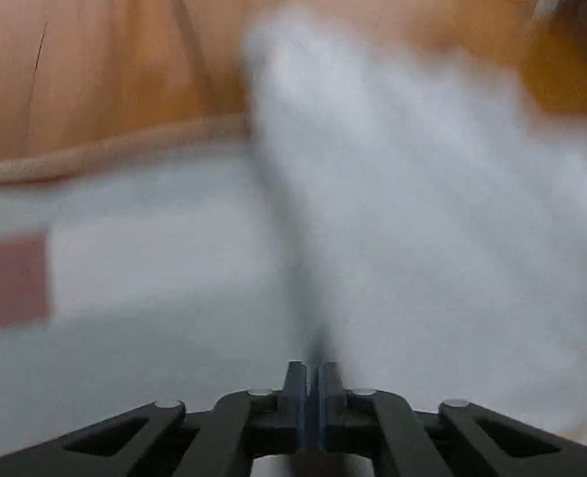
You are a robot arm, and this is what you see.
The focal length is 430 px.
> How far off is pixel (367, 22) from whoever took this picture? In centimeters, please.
It's roughly 48.2 cm from the lens.
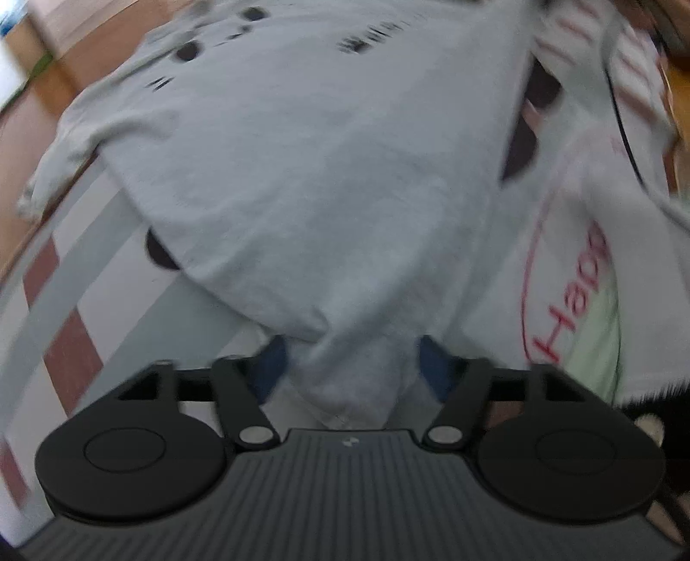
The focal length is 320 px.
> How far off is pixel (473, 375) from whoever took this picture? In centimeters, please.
It's roughly 8.8 cm from the lens.
